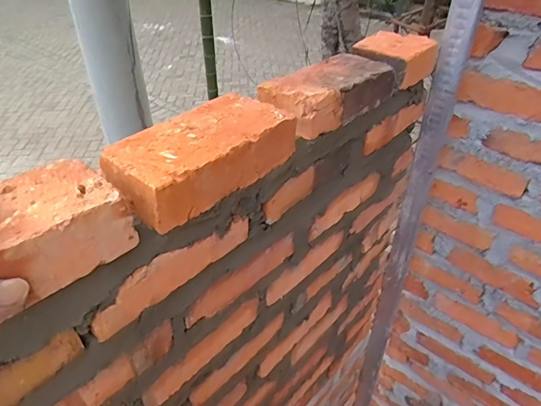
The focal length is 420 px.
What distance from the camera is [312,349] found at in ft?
2.209

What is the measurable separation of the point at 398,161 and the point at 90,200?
18.13 inches

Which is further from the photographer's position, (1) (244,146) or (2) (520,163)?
(2) (520,163)

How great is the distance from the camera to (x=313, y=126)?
0.414m

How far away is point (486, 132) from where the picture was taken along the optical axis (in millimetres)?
609

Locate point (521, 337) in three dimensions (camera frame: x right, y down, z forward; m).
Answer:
(0.432, 0.231, 0.724)

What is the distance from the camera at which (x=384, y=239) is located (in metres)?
0.698

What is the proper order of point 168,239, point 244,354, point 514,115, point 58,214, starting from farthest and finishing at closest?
point 514,115, point 244,354, point 168,239, point 58,214

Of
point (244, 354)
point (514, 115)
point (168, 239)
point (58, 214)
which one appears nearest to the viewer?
point (58, 214)

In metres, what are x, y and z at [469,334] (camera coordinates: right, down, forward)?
(0.377, 0.248, 0.799)

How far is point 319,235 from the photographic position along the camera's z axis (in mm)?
513

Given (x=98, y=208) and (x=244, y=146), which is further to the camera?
(x=244, y=146)

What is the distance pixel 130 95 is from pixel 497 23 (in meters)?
1.613

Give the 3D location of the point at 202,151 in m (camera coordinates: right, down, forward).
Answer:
(-0.053, -0.040, 0.329)

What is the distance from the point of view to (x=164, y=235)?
0.321 meters

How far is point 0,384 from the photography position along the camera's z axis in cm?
26.0

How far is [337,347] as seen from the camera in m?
0.770

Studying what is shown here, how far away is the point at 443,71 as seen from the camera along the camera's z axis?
560mm

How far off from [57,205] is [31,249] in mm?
35

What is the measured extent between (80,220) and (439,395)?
0.925 m

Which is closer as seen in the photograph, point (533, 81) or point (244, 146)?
point (244, 146)

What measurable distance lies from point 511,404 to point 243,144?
31.15 inches

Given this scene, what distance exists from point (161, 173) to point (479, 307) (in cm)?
67.2
